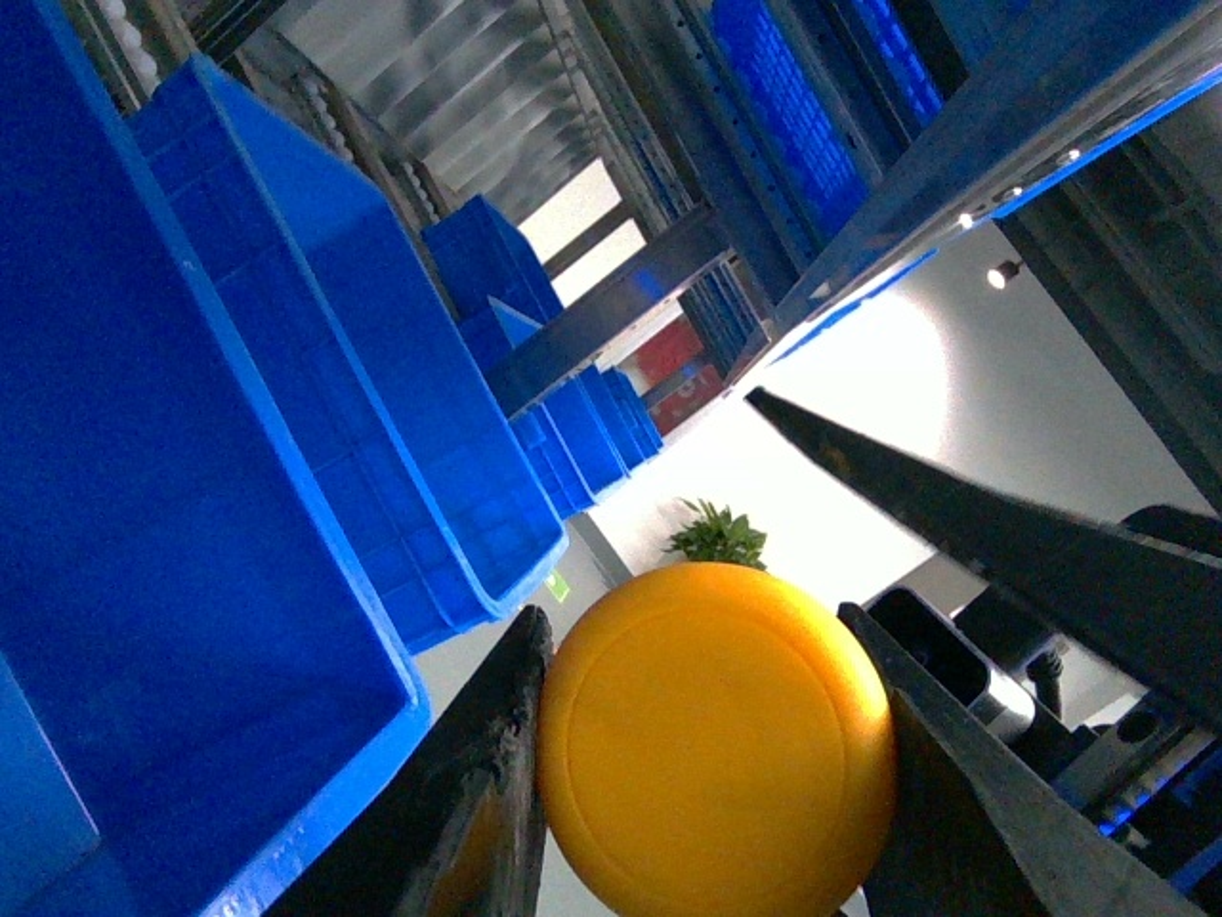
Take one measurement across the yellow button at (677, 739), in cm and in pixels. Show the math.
Physical size ≈ 3.7 cm
Opposite edges: (539, 739), (892, 739)
Size in pixels = 892 - 539 = 353 px
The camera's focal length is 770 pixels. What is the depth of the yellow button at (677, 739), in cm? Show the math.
Depth = focal length * physical size / size in pixels = 770 * 3.7 / 353 = 8.1 cm
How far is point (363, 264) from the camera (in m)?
0.766
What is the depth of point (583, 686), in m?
0.080
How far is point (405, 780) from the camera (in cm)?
6.9
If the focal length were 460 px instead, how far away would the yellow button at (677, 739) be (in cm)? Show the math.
Depth = focal length * physical size / size in pixels = 460 * 3.7 / 353 = 4.8 cm
